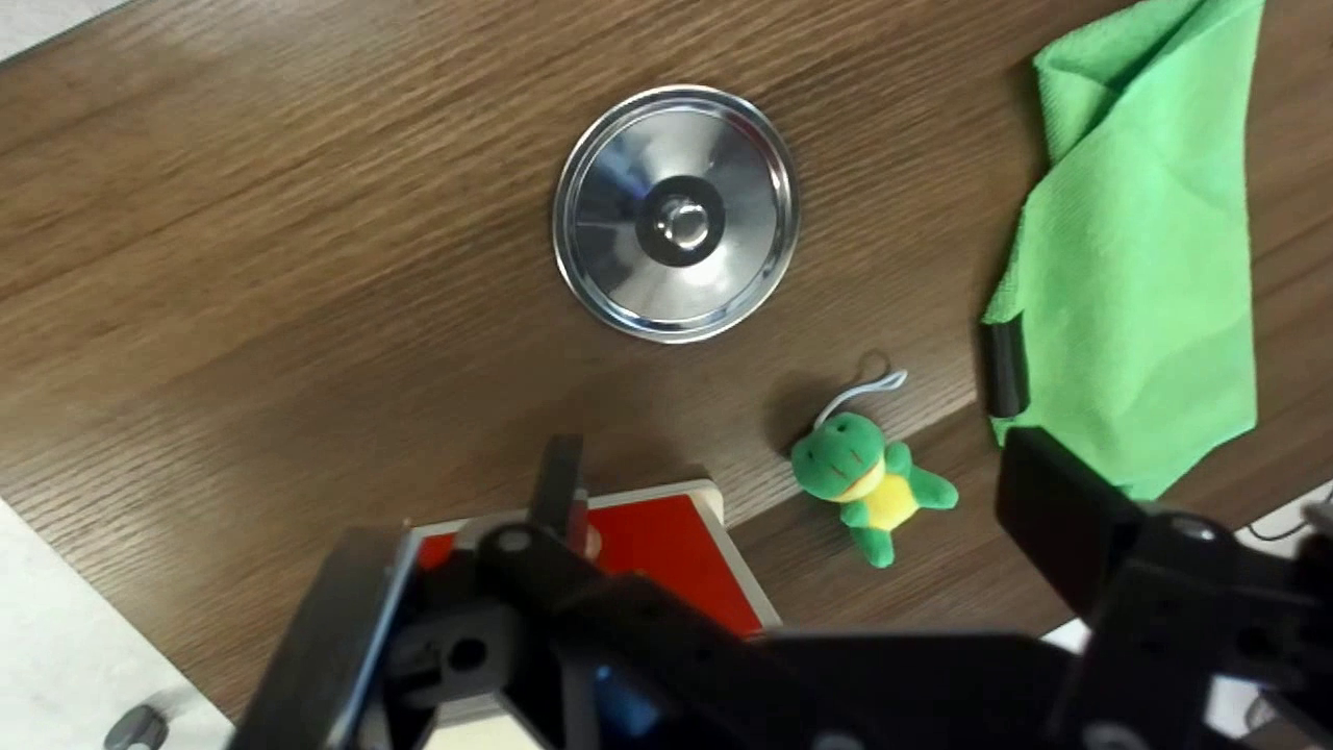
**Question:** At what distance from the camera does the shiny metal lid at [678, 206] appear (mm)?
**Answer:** Roughly 284 mm.

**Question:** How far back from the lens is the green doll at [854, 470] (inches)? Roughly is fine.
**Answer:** About 12 in.

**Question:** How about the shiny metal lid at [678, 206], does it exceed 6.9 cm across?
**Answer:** yes

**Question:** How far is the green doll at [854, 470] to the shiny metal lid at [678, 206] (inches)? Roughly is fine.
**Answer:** ~5 in

